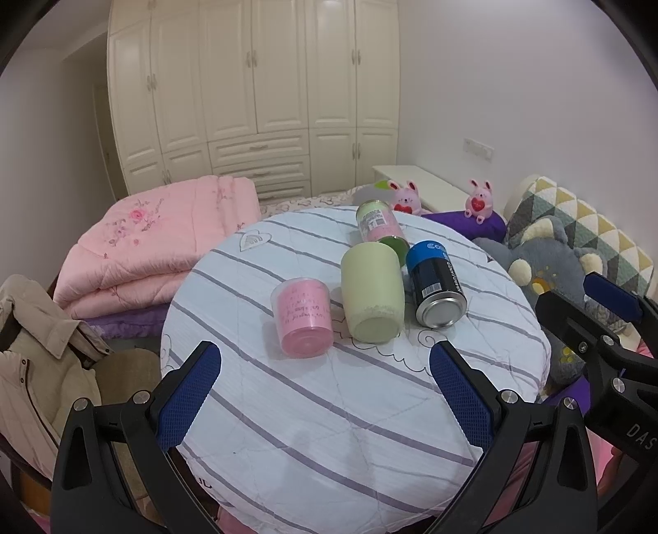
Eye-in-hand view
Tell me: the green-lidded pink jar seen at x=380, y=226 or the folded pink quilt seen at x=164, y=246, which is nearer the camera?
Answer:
The green-lidded pink jar
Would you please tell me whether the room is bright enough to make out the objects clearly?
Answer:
Yes, the room is evenly lit and the objects are clearly visible.
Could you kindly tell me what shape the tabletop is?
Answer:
The tabletop is round.
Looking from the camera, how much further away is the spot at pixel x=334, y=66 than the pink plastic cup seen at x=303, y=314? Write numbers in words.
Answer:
One hundred twenty-four centimetres
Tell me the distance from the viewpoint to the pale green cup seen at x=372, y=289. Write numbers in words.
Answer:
Twenty-six centimetres
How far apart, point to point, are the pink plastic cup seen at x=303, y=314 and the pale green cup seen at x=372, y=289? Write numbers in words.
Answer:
Eight centimetres
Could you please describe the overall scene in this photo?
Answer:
A round table with a striped cloth stands in a bedroom, holding several cylindrical containers, with black gripper arms with blue pads reaching in from the lower part of the view. Behind it are a folded pink quilt, tall cream wardrobes, and some plush toys and a patterned cushion on the right.
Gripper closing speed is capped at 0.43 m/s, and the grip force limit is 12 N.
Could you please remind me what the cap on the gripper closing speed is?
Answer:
The gripper closing speed is capped at 0.43 m/s.
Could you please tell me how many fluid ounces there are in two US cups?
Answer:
There are 16 US fluid ounces in two US cups.
